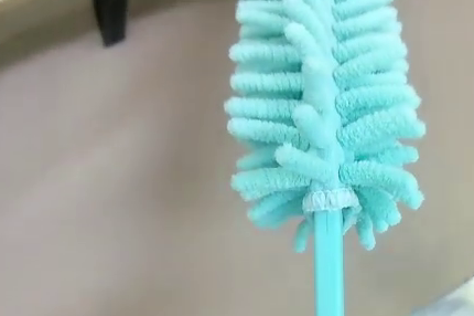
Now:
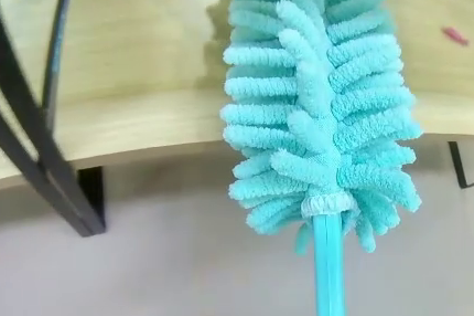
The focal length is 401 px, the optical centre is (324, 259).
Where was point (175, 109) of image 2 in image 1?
out of view
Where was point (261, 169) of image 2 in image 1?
moved
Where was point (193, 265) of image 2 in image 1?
[194, 58]
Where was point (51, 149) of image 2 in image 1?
out of view
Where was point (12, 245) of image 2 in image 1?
[37, 72]
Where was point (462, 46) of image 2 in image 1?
out of view
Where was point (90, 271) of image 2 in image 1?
[109, 75]
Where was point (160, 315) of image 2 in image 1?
[171, 99]
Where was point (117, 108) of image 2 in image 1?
out of view
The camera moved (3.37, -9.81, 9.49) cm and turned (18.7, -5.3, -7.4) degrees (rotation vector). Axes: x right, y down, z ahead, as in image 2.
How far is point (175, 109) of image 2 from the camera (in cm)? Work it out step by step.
Match in image 1: out of view, so can't triangulate
Depth by eye ~ 18.4 cm
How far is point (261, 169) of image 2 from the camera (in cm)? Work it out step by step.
Match in image 1: it moved, so can't triangulate
Depth by eye ~ 13.2 cm
